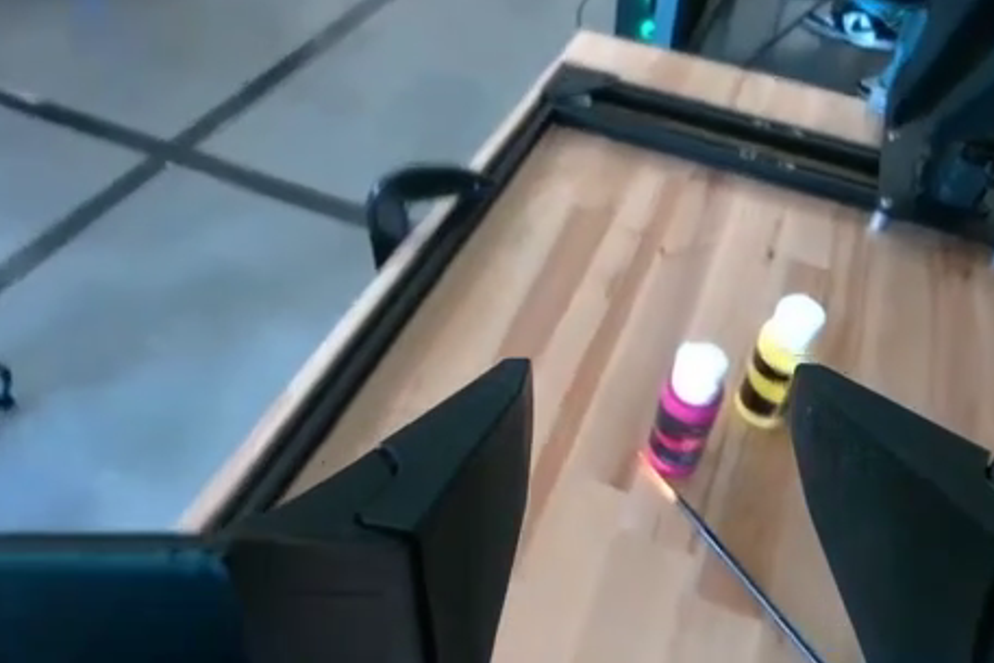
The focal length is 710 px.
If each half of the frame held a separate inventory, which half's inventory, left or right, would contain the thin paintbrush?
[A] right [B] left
[A] right

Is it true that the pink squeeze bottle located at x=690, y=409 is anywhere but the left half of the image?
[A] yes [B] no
[A] yes

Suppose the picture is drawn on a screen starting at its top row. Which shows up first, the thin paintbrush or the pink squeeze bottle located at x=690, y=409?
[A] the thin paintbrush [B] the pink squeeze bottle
[B] the pink squeeze bottle

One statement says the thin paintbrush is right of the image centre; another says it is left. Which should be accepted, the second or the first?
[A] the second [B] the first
[B] the first

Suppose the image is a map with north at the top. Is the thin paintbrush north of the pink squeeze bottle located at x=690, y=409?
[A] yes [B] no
[B] no

